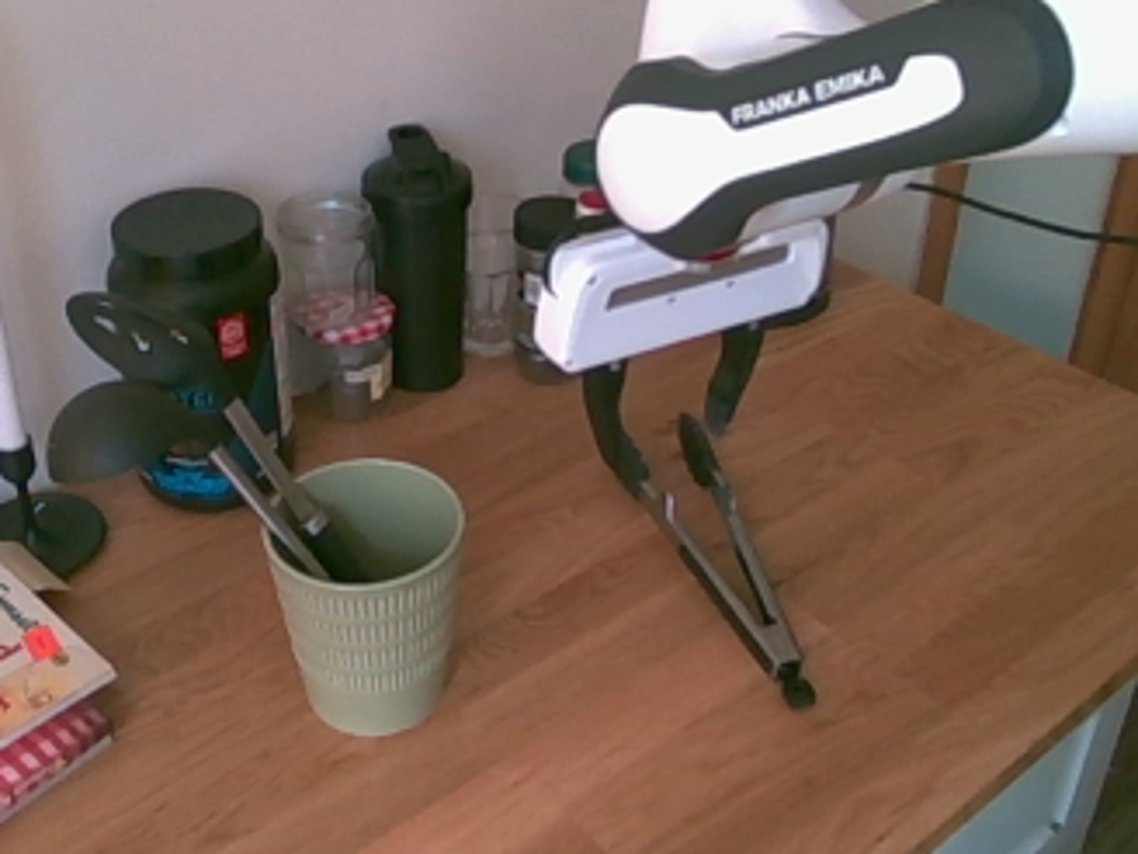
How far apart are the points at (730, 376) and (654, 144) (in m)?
0.307
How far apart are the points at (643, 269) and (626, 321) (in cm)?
3.6
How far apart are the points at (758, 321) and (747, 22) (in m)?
0.240
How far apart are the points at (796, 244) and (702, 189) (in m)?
0.253
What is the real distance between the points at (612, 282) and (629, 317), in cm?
3.3
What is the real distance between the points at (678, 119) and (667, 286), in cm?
21.4
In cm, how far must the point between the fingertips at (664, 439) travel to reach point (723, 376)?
5.9
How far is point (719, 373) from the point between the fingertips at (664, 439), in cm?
5.9
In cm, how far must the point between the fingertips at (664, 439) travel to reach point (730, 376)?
6.3
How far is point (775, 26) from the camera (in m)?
0.727
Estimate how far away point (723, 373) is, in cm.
93.6
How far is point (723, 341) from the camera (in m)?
0.928
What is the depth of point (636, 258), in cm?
82.5
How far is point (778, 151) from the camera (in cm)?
61.2
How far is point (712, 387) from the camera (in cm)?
95.2
